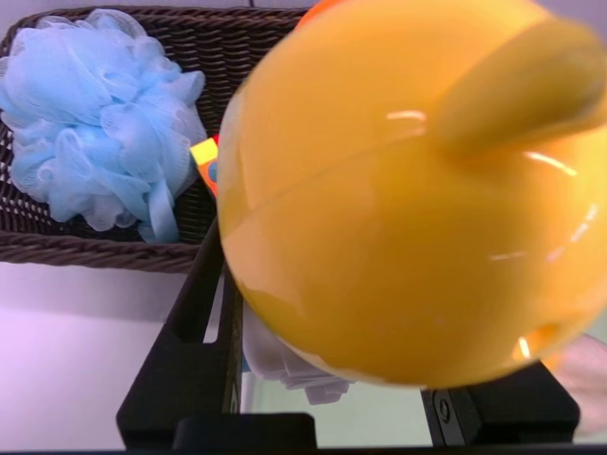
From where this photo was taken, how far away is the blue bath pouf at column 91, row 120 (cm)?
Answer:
24.2 cm.
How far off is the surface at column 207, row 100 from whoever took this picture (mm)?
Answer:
I'd say 352 mm.
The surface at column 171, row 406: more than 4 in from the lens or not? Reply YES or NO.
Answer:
NO
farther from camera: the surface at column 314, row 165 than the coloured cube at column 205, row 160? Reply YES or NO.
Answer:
NO
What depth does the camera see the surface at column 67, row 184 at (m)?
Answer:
It's 0.246 m away.
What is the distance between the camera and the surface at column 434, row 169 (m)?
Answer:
About 0.068 m from the camera.
